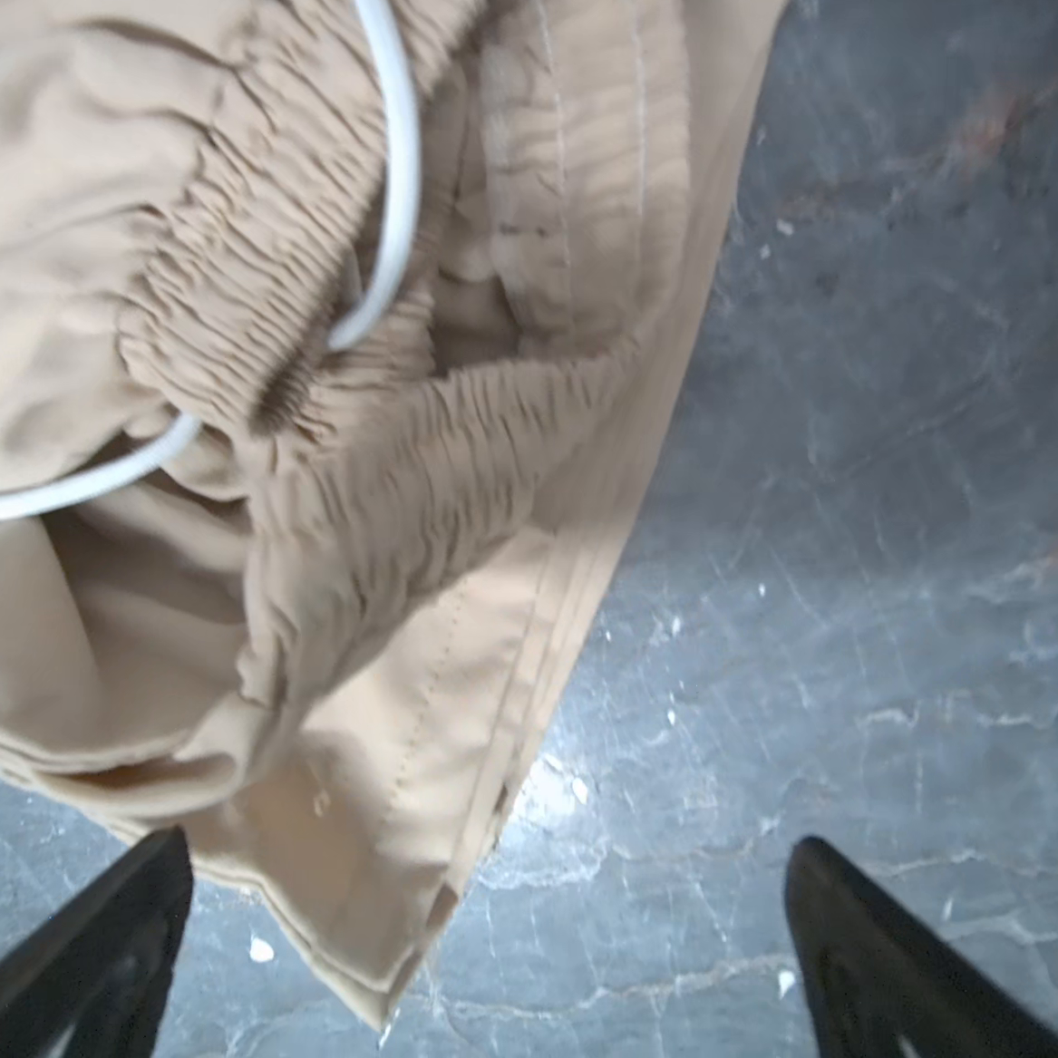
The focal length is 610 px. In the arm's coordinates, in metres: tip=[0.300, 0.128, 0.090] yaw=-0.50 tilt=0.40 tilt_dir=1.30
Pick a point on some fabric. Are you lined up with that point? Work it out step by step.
Fabric: at (14, 194)
Where the gripper would land: (515, 690)
Gap right in the picture ≈ -0.100 m
Gap up in the picture ≈ 0.107 m
Picture right, in the arm's axes = (cos(yaw), sin(yaw)) = (cos(-0.50), sin(-0.50)) = (0.878, -0.479)
Picture up, in the arm's axes = (-sin(yaw), cos(yaw)) = (0.479, 0.878)
Move = gap right × picture right + gap up × picture up = -0.100 × (0.878, -0.479) + 0.107 × (0.479, 0.878) = (-0.037, 0.142) m
Target = tip + move = (0.300, 0.128) + (-0.037, 0.142) = (0.263, 0.270) m
Length of the move = √((-0.037)² + 0.142²) = 0.147 m
Lined up (within 0.02 m)? 0.147 ≥ 0.02, so no
